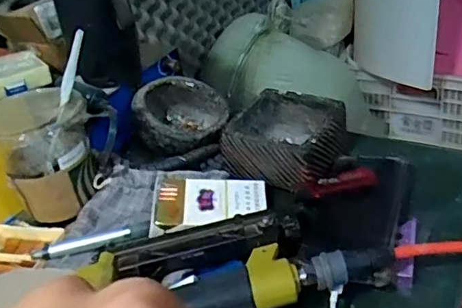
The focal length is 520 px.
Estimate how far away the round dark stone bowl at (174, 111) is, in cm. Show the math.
Opposite edges: (131, 110), (229, 110)
True span ≈ 11.5 cm
Apparent span = 229 - 131 = 98 px
Distance = focal length · true span / apparent span = 520 · 11.5 / 98 = 61.0 cm
